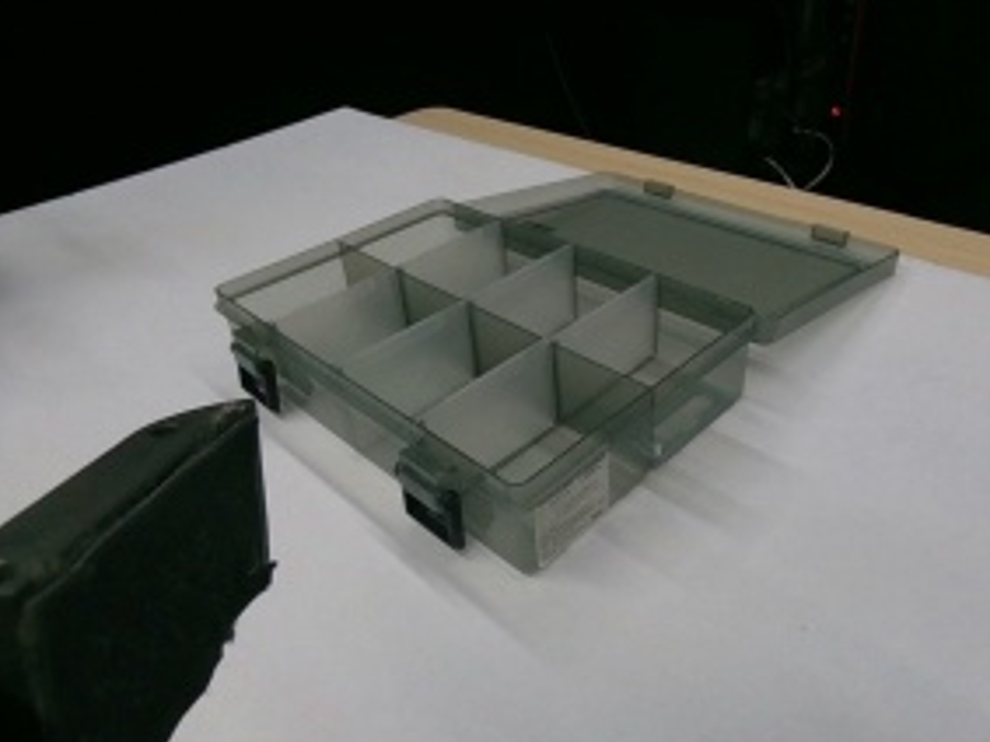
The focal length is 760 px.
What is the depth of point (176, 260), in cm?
46.3
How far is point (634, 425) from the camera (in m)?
0.24
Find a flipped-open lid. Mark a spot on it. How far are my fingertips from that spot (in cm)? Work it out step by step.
Where the fingertips would meet: at (618, 425), depth: about 11.2 cm
Flipped-open lid: at (785, 267), depth: about 38.7 cm
Forward = object depth - fingertip depth = 38.7 - 11.2 = 27.5 cm
Right of the fingertips: about 10.8 cm
Down from the fingertips: about -6.0 cm
Distance = sqrt(forward^2 + right^2 + down^2) = sqrt(27.5^2 + 10.8^2 + (-6.0)^2) = 30.1 cm
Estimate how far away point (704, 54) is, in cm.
125.2
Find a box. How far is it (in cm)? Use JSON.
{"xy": [432, 351], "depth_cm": 30.7}
